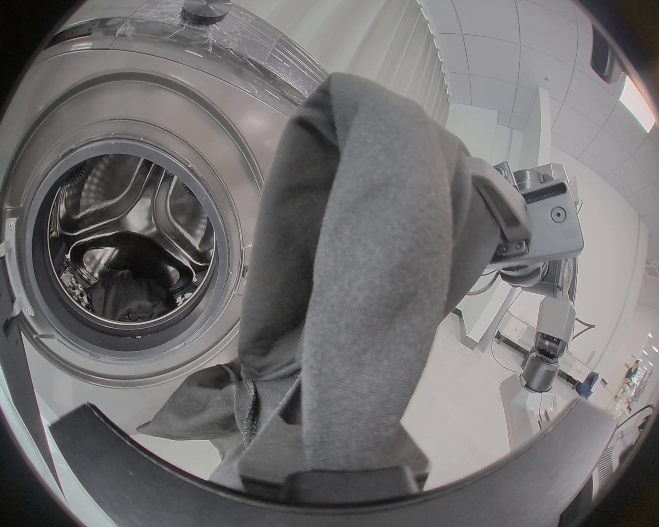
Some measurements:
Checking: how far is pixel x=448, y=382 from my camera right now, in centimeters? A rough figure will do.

80 centimeters

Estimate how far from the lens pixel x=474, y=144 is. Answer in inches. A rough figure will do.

66 inches

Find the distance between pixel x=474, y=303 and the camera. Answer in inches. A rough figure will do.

63 inches

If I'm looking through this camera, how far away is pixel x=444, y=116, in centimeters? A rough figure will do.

170 centimeters

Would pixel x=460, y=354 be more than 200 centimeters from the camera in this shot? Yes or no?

no

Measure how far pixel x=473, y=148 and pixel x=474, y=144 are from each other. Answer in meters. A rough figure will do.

0.06 meters

